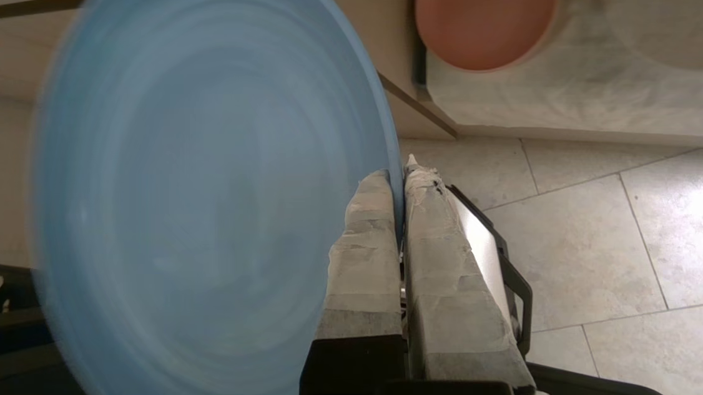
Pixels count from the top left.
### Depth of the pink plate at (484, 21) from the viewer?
598 millimeters.

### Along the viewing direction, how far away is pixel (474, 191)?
1073 millimeters.

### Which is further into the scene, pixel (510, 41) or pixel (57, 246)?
Pixel (510, 41).

